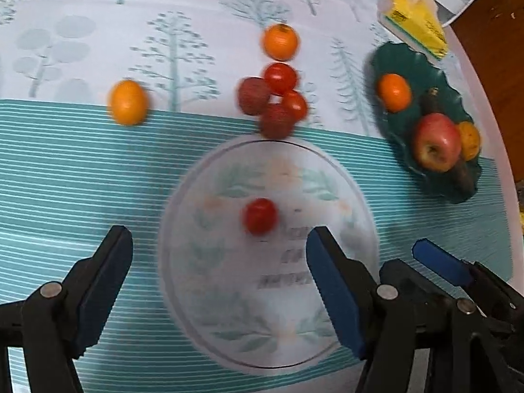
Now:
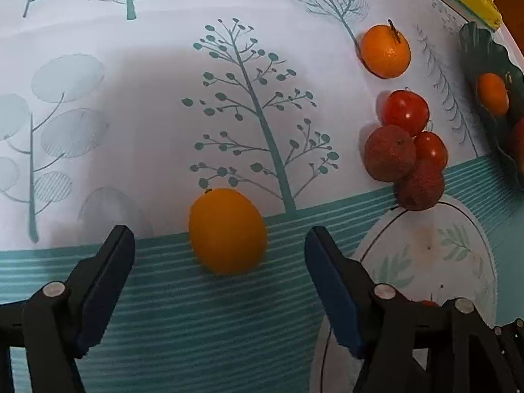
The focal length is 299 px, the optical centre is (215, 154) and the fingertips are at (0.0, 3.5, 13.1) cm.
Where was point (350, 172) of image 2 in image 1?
[225, 104]
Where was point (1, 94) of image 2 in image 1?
[36, 28]
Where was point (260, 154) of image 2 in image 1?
[165, 80]
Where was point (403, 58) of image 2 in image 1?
[290, 46]
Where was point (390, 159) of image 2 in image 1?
[247, 94]
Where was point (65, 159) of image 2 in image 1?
[61, 63]
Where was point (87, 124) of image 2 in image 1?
[78, 50]
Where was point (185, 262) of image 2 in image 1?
[104, 119]
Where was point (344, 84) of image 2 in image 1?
[240, 57]
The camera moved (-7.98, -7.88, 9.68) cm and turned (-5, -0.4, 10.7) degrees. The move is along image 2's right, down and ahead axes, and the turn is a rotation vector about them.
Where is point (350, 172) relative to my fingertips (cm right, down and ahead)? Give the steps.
Same point in image 1: (225, 104)
Lens distortion: too large to triangulate
Depth ≈ 16.0 cm
Right of the camera ≈ 7.8 cm
Down from the camera ≈ 1.0 cm
From the fingertips = (right, down, depth) − fingertips = (7.8, 1.0, 16.0) − (0.0, 3.5, 13.1) = (7.8, -2.5, 2.9) cm
If I closed now, would that point be between the fingertips? no
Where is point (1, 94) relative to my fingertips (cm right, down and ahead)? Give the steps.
Same point in image 1: (36, 28)
Lens distortion: too large to triangulate
Depth ≈ 13.7 cm
Right of the camera ≈ -12.4 cm
Down from the camera ≈ -3.5 cm
From the fingertips = (right, down, depth) − fingertips = (-12.4, -3.5, 13.7) − (0.0, 3.5, 13.1) = (-12.4, -7.0, 0.6) cm
If I closed now, would that point be between the fingertips? no
